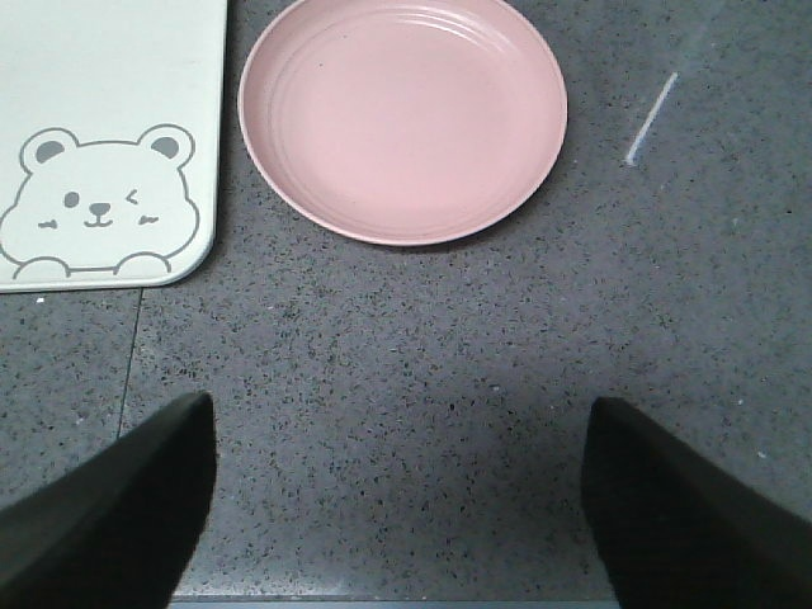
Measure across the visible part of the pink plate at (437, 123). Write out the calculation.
Real size ≈ 19.4 cm
Edges: (241, 123), (565, 123)
Size in pixels = 565 - 241 = 324 px
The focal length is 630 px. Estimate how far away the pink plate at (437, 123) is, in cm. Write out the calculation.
Depth = focal length · real size / size in pixels = 630 · 19.4 / 324 = 37.7 cm
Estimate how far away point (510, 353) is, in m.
0.355
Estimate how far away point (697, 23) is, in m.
0.448
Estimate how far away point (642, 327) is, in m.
0.362
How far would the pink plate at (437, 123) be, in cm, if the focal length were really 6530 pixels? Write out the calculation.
Depth = focal length · real size / size in pixels = 6530 · 19.4 / 324 = 391.0 cm
